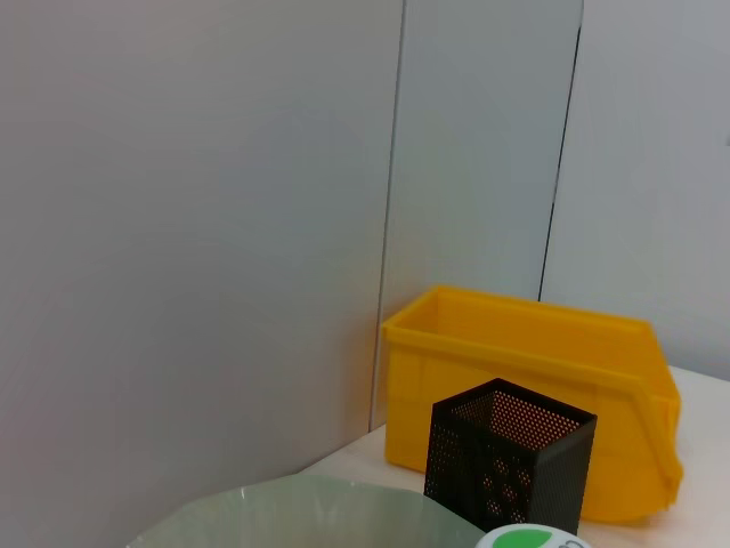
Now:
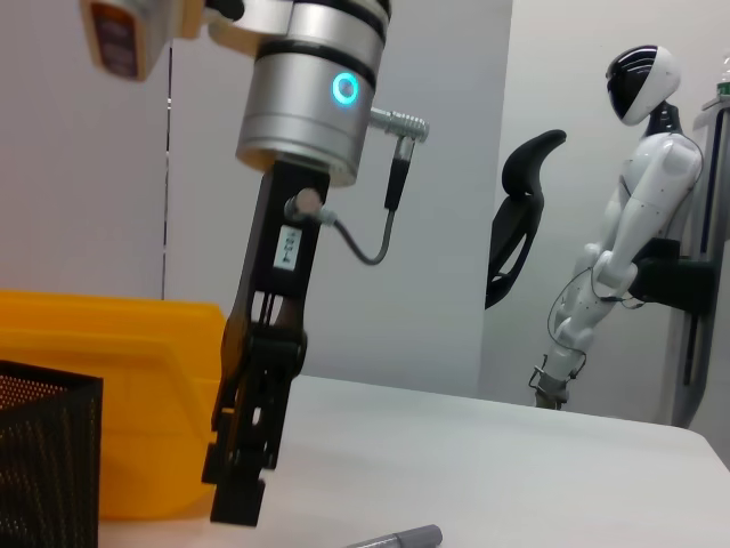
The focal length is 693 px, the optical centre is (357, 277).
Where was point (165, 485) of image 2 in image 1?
[617, 498]
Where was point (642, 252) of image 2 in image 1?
out of view
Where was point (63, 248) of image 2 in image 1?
[461, 226]
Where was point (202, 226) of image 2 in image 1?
[591, 211]
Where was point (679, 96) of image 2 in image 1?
out of view
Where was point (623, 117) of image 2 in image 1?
out of view
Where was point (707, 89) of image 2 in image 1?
out of view
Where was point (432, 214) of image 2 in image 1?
out of view
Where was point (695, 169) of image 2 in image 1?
out of view
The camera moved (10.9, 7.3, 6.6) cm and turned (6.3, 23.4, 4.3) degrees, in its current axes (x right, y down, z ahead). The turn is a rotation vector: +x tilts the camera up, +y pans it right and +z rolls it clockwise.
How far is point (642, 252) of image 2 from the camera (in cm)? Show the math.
In image 1: out of view, so can't triangulate
Estimated depth ≈ 186.9 cm
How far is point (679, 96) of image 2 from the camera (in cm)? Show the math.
In image 1: out of view, so can't triangulate
Estimated depth ≈ 244.2 cm
